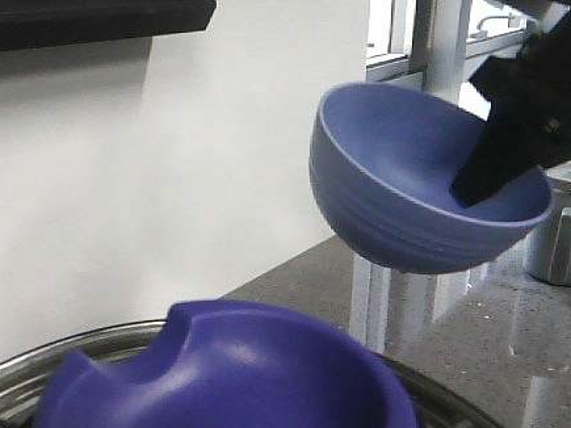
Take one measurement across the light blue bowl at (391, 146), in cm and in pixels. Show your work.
Actual size ≈ 13.4 cm
Opposite edges: (310, 156), (546, 215)
Apparent size = sqrt((546 - 310)^2 + (215 - 156)^2) = 243 px
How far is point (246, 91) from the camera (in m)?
0.670
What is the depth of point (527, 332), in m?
0.658
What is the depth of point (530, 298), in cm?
72.2
